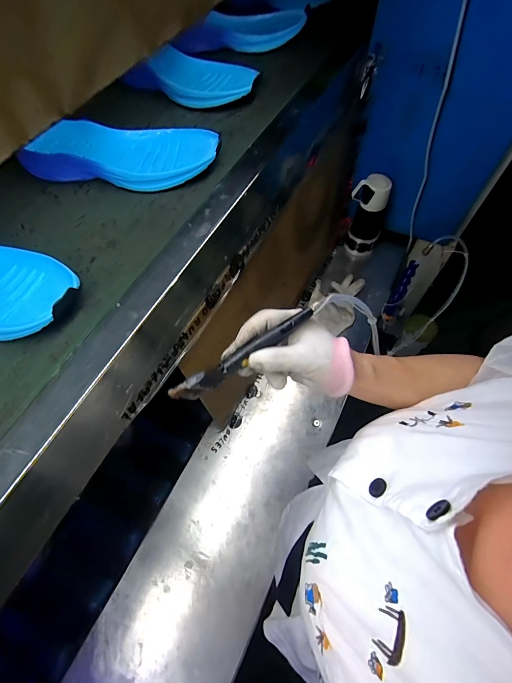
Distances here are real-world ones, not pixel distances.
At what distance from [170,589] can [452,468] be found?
0.542 m

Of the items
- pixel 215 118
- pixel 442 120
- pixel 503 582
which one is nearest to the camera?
pixel 503 582

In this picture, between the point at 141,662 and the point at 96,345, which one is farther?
the point at 141,662

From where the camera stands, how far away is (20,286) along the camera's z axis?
33.4cm

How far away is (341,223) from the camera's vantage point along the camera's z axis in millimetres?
914

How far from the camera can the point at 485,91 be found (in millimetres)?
601

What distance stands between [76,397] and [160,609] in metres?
0.473

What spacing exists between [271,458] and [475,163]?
33.66 inches

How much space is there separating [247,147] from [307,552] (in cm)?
48.6

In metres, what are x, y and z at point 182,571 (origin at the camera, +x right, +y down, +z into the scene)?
(-0.127, 0.401, 0.558)

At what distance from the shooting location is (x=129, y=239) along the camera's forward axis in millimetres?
379

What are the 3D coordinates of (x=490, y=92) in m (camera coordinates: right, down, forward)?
(0.442, -0.469, 0.605)

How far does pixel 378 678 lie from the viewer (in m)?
0.186

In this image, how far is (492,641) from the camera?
0.518 feet

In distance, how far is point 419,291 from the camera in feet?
3.358

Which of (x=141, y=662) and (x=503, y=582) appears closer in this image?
(x=503, y=582)

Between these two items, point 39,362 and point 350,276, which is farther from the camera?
point 350,276

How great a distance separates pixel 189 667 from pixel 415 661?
503 millimetres

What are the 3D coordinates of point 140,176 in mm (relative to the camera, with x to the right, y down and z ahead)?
(-145, -206, 402)

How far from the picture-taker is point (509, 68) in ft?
1.802

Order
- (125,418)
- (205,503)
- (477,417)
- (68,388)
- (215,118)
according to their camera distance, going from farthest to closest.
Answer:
(205,503) → (215,118) → (125,418) → (68,388) → (477,417)

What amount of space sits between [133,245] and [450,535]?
1.280ft

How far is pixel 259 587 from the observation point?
0.541 meters
